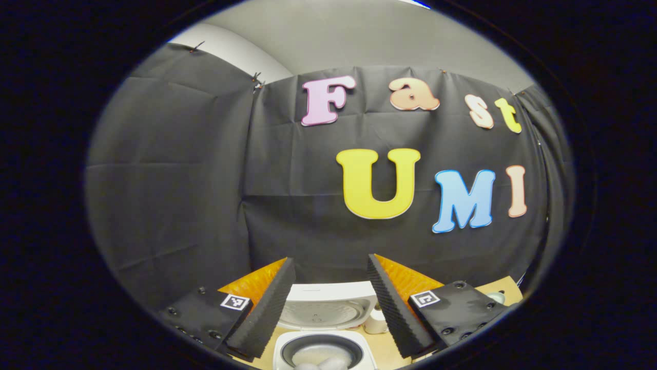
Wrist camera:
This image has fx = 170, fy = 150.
From the camera's viewpoint, the closer of point x=237, y=200 and point x=401, y=227 is point x=401, y=227.
In this image, the depth of point x=410, y=165 is roughly sixty-three centimetres.
The distance separating point x=237, y=200 and point x=410, y=165 is roughly eighty-seven centimetres.
Along the camera's viewing axis, point x=377, y=109 is sixty-nine centimetres out.
From the lens, point x=332, y=158 is about seventy-three centimetres away.
By my estimate, point x=338, y=208 is seventy-one centimetres from the camera.
